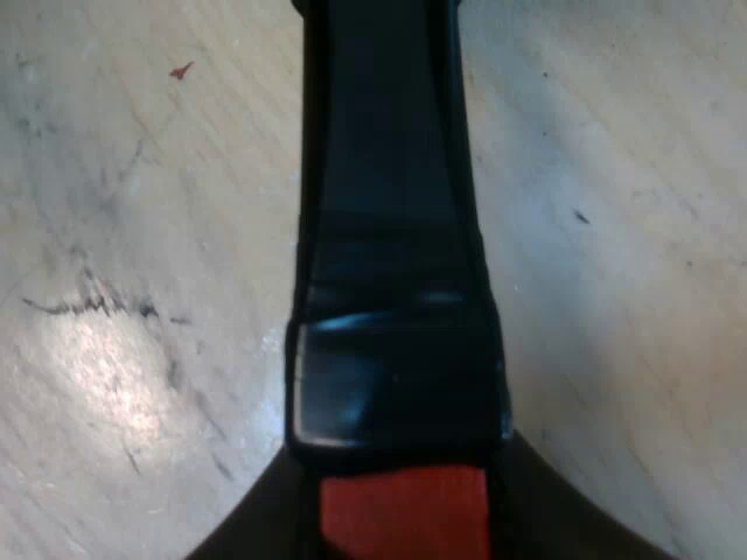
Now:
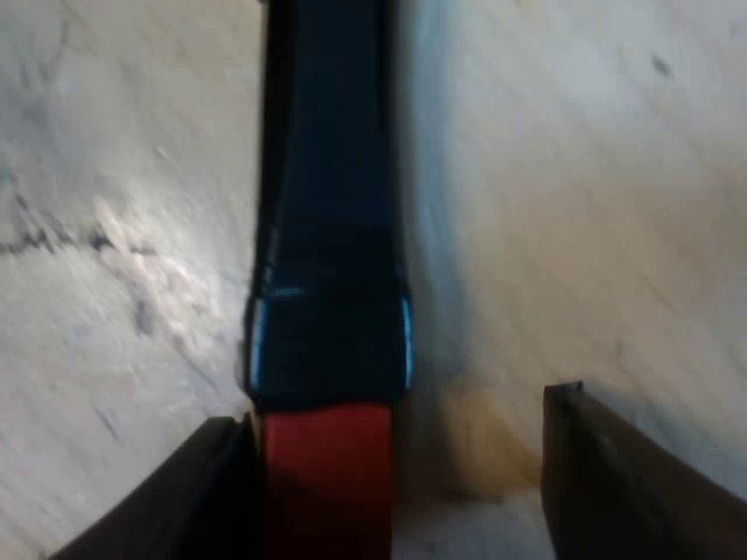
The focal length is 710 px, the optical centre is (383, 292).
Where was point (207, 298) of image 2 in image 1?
[226, 363]
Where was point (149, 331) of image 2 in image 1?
[178, 387]
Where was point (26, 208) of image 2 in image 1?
[91, 278]
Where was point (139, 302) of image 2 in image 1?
[172, 362]
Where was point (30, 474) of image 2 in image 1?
[62, 497]
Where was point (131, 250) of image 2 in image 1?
[171, 319]
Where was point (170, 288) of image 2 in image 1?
[198, 353]
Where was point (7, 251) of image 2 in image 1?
[71, 310]
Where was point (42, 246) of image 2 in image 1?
[100, 310]
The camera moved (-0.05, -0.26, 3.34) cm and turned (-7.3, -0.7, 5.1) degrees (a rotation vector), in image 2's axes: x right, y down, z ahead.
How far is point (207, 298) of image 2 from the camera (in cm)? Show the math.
In image 1: (226, 363)
Lens distortion: small
Without the rotation = (226, 363) rotated by (7.3, 0.7, -5.1) degrees = (239, 286)
Parallax in x = 239 - 207 = 32 px
Pixels from centre = 239 - 383 = -144 px
Depth = (focal length · move right - pixels from centre · move ahead) / parallax = (710 · (-0.05) - (-144) · 3.34) / 32 = (-35.5 - (-480.96)) / 32 = 445.46 / 32 = 13.9 cm
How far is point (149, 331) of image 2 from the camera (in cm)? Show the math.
In image 1: (178, 387)
Lens distortion: small
Without the rotation = (178, 387) rotated by (7.3, 0.7, -5.1) degrees = (195, 313)
Parallax in x = 195 - 149 = 46 px
Pixels from centre = 195 - 383 = -188 px
Depth = (focal length · move right - pixels from centre · move ahead) / parallax = (710 · (-0.05) - (-188) · 3.34) / 46 = (-35.5 - (-627.92)) / 46 = 592.42 / 46 = 12.9 cm
